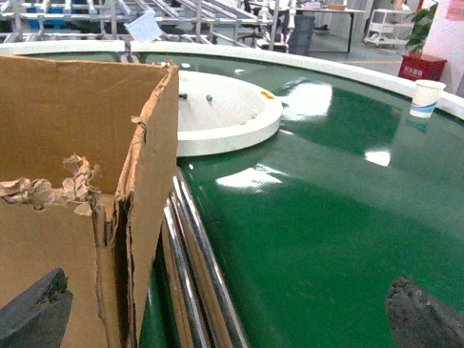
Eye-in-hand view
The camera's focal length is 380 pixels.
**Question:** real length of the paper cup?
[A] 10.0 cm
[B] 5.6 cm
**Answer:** A

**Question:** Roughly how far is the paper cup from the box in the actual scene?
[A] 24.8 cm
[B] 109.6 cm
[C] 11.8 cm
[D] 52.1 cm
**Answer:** B

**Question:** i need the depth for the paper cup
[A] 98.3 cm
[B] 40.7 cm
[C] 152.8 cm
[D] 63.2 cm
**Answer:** A

